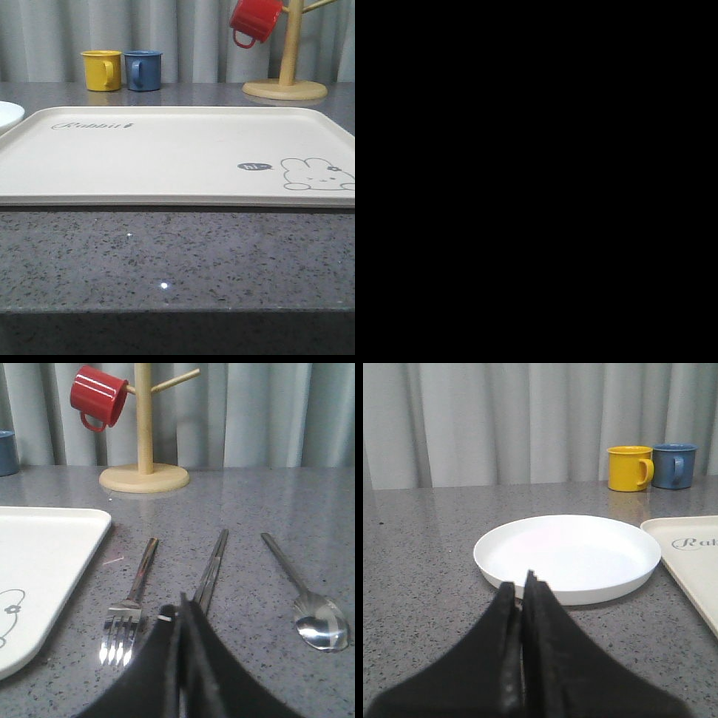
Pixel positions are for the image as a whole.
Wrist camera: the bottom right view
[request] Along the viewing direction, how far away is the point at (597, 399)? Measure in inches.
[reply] ~26.4 in.
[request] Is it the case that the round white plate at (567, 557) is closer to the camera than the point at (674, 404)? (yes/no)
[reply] Yes.
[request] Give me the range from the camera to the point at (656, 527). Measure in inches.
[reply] ~17.6 in.
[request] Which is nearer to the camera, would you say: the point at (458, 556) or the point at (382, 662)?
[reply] The point at (382, 662).
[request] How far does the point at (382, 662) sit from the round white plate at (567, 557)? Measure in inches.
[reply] ~8.2 in.
